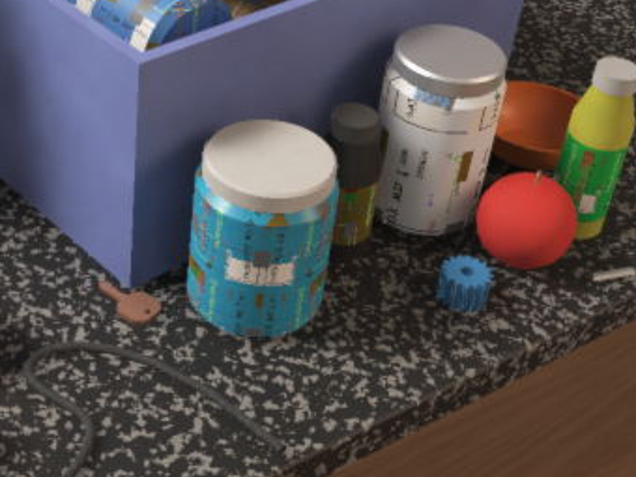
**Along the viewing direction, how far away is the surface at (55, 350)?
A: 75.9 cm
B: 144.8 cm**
A

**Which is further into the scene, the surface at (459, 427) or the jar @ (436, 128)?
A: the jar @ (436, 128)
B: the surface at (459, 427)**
B

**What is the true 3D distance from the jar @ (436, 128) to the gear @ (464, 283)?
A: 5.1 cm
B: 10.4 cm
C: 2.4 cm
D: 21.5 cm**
B

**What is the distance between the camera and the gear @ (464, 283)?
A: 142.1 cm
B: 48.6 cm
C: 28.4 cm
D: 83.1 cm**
D

